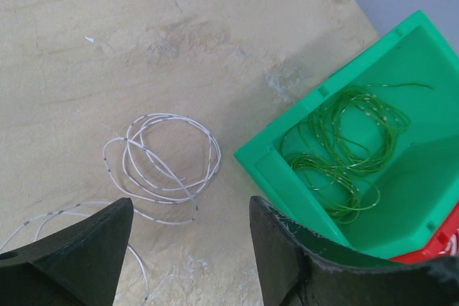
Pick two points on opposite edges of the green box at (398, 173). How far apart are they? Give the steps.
Actual size ≈ 12.0 cm
Opposite edges: (326, 81), (439, 224)
Apparent size = √((439 − 326)² + (224 − 81)²) = 182 px
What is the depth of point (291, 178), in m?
0.198
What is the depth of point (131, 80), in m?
0.235
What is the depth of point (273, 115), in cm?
25.9
